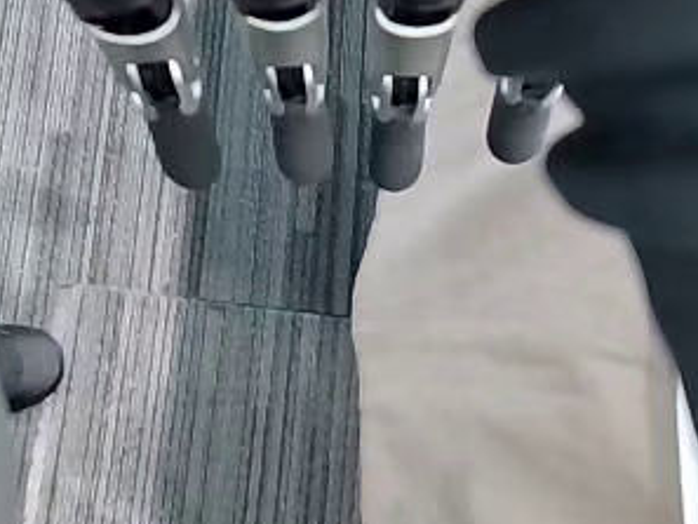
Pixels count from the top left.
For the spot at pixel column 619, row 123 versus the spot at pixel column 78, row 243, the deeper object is the spot at pixel column 78, row 243.
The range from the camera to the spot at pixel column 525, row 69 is 6.5cm.
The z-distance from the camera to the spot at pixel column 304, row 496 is 56.8cm.
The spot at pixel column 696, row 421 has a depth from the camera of 7.1cm.
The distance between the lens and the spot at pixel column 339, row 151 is 61.5cm.
